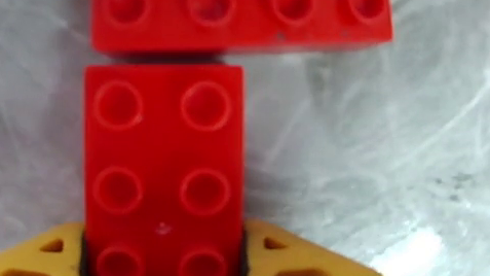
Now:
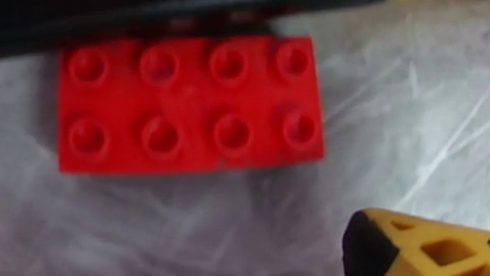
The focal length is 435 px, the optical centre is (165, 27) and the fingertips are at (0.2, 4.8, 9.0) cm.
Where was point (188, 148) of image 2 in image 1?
[241, 16]
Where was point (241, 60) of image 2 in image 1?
out of view
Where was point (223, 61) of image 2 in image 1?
out of view
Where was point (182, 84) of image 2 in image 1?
out of view
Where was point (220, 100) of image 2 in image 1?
out of view
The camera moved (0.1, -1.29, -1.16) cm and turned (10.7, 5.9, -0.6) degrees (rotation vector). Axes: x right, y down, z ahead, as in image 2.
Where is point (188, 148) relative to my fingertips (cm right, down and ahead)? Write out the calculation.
In image 1: (241, 16)
Lens distortion: small
With the camera's turn undone = (241, 16) rotated by (-10.7, -5.9, 0.6) degrees = (196, 98)
Parallax in y = 98 − 148 = -50 px
Pixels from centre = 98 − 27 = 71 px
Depth = (focal length × move down − pixels from centre × move ahead) ÷ parallax = (435 × (-1.29) − 71 × (-1.16)) ÷ (-50) = (-561.15 − (-82.36)) ÷ (-50) = -478.79 ÷ (-50) = 9.6 cm
Right of the camera = (x − centre x) × depth ÷ focal length = (188 − 165) × 9.6 ÷ 435 = 0.5 cm
Down from the camera = (y − centre y) × depth ÷ focal length = (148 − 27) × 9.6 ÷ 435 = 2.7 cm
From the fingertips = (right, down, depth) − fingertips = (0.5, 2.7, 9.6) − (0.2, 4.8, 9.0) = (0.3, -2.1, 0.6) cm
Between the fingers? maybe
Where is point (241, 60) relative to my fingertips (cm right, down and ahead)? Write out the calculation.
In image 1: out of view, so can't triangulate
Depth by eye ≈ 10.0 cm
Right of the camera = (x − centre x) × depth ÷ focal length = (241 − 165) × 10.0 ÷ 435 = 1.7 cm
Down from the camera = (y − centre y) × depth ÷ focal length = (60 − 27) × 10.0 ÷ 435 = 0.8 cm
From the fingertips = (right, down, depth) − fingertips = (1.7, 0.8, 10.0) − (0.2, 4.8, 9.0) = (1.5, -4.0, 1.0) cm
Between the fingers? no
